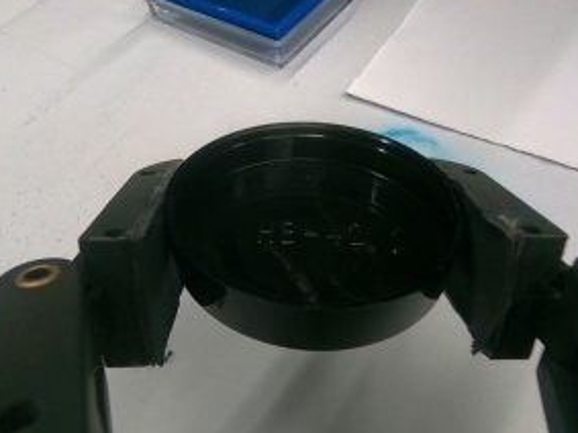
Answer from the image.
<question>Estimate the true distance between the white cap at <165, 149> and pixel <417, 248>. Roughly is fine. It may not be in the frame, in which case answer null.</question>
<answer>null</answer>
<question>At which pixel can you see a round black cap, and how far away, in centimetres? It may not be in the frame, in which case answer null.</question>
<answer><313, 244>, 10 cm</answer>
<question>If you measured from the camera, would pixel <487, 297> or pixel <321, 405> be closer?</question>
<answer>pixel <487, 297></answer>
